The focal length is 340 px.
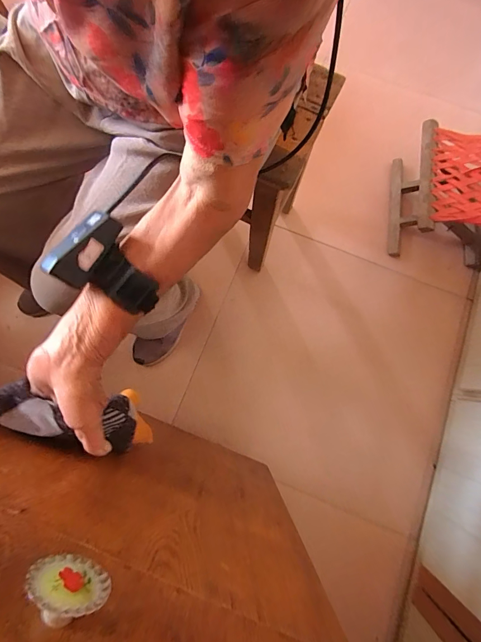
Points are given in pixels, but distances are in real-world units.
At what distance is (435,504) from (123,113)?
936 millimetres

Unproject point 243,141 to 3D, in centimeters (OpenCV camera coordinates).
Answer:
(0.2, -13.2, 23.4)

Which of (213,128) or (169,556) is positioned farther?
(169,556)

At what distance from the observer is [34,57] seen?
1.209ft

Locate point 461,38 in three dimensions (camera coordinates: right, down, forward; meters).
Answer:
(0.744, -0.955, 1.046)

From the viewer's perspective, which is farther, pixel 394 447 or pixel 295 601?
pixel 394 447

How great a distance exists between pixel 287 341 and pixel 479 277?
1.794 ft

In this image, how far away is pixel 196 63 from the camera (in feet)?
0.612

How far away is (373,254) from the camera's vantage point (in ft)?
2.920

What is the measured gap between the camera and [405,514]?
80.5cm

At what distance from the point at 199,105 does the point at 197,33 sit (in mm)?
42

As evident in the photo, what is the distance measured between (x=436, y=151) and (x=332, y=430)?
71.1cm

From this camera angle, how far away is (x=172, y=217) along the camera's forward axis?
29.9 centimetres

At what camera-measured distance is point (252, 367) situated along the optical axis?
2.827 ft

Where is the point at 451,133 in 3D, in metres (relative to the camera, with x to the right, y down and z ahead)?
(0.499, -0.446, 0.759)

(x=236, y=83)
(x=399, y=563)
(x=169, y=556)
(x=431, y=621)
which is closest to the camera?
(x=236, y=83)

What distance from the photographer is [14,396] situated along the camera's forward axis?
33.0 cm

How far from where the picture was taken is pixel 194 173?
0.902ft

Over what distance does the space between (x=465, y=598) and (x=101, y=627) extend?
0.717m

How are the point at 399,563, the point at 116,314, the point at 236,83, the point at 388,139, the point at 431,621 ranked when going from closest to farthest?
1. the point at 236,83
2. the point at 116,314
3. the point at 431,621
4. the point at 399,563
5. the point at 388,139

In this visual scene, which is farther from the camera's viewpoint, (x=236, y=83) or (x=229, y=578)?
(x=229, y=578)

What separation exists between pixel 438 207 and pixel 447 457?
562 mm

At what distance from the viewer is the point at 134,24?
7.29 inches
